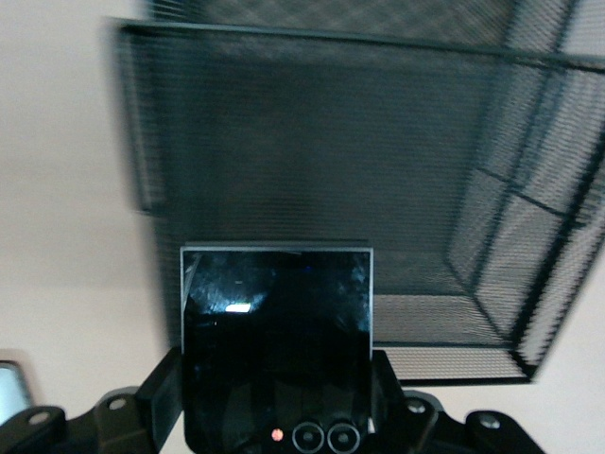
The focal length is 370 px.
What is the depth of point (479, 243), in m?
0.326
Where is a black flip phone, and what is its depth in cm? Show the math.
Position in the image: (278, 317)
Opposite edges: (182, 349), (371, 349)
Span in pixels = 371 - 182 = 189 px
True span ~ 7.2 cm
Depth = focal length * true span / span in pixels = 370 * 7.2 / 189 = 14.1 cm
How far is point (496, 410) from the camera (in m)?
0.518
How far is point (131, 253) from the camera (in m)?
0.358
